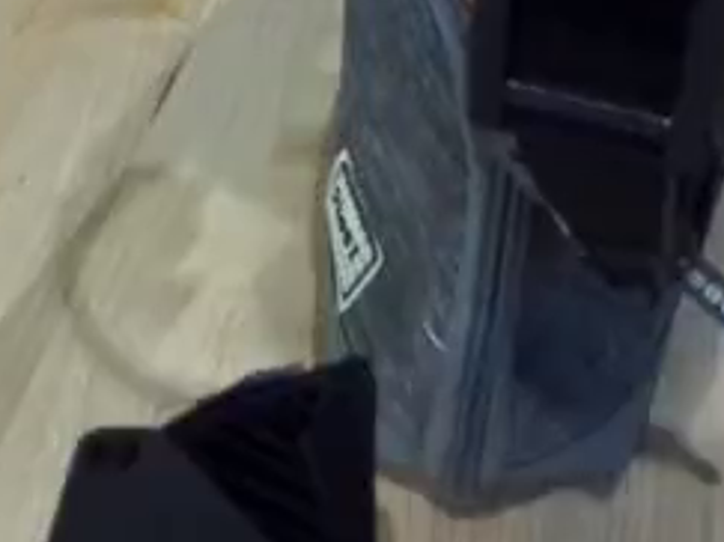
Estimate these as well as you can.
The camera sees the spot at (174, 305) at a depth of 31.1 centimeters.
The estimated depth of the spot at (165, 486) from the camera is 16.8 centimeters.
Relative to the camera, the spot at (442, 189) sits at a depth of 22.4 centimeters.
